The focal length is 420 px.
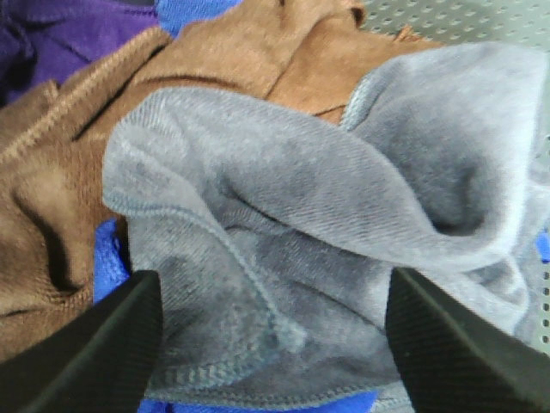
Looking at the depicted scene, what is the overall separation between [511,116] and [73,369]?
164 millimetres

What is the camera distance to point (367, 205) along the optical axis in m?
0.159

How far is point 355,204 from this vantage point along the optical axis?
0.160 m

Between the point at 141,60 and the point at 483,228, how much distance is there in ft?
0.470

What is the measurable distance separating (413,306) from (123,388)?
2.69 inches

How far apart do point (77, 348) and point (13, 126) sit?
4.51 inches

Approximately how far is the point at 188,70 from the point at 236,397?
13.1 cm

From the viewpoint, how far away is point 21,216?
0.143m

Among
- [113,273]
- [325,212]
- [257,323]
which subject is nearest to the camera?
[257,323]

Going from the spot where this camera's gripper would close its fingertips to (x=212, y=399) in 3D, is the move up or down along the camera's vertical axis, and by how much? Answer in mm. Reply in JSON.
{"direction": "down", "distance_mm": 47}

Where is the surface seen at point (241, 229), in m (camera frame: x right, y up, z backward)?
(-0.014, -0.018, -0.188)

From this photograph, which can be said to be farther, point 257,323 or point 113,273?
point 113,273

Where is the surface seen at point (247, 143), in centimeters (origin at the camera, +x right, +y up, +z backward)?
(-1.0, 1.8, -17.5)

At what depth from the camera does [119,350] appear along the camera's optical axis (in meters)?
0.090

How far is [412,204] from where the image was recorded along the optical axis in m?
0.156

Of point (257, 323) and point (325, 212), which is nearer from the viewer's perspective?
point (257, 323)

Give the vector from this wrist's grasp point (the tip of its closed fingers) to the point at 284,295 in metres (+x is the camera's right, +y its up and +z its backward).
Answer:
(0.005, -0.015, -0.065)

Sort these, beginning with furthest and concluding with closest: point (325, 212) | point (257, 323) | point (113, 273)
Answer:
point (325, 212) → point (113, 273) → point (257, 323)

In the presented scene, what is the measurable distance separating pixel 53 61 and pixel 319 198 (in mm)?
143

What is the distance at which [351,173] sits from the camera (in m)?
0.164

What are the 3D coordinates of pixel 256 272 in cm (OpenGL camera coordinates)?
(-0.8, -3.8, -19.0)

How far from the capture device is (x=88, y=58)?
20.2 cm

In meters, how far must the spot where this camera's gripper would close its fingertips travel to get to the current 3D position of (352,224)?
0.052

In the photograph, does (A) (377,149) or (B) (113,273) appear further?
(A) (377,149)

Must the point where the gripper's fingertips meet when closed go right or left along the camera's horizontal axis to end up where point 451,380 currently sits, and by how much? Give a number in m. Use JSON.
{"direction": "right", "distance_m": 0.035}

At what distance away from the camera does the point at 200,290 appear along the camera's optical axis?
4.91 inches

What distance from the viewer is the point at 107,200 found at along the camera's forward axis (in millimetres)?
132
